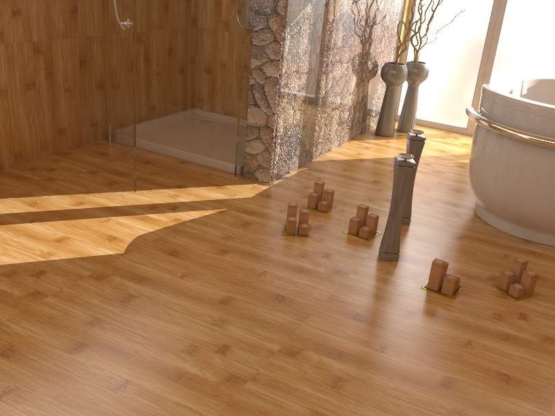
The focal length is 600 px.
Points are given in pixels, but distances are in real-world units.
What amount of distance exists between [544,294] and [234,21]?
2863 mm

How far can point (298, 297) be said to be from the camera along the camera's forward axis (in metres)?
2.31

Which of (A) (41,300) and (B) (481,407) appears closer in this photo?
(B) (481,407)

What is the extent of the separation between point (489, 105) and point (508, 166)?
12.5 inches

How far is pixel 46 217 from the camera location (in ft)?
9.11

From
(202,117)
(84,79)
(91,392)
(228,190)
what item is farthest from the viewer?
(202,117)

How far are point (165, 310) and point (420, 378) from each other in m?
0.90

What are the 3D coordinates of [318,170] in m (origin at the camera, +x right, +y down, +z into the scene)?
(0.25, -0.23, 3.72)

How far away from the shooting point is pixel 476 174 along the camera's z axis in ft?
10.0

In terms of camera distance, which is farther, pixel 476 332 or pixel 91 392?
pixel 476 332

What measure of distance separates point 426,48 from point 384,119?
2.57ft

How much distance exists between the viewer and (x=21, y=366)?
1.81 metres

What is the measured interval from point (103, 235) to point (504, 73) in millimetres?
3404

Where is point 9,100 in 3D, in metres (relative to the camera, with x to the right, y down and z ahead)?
(-1.41, -0.57, 3.21)

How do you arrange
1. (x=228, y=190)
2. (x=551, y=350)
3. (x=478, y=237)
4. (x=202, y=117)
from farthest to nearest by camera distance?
(x=202, y=117)
(x=228, y=190)
(x=478, y=237)
(x=551, y=350)

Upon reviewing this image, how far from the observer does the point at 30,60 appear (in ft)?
10.7

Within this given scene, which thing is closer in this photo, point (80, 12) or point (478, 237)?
point (478, 237)

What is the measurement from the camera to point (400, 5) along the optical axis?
4588 mm

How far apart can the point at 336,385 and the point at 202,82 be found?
3.23m

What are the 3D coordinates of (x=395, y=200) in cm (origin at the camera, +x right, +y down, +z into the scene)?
(50, -3, 257)

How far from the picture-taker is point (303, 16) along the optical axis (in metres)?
3.20

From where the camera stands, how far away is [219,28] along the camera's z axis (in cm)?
440

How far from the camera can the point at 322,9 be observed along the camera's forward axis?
3.39 meters
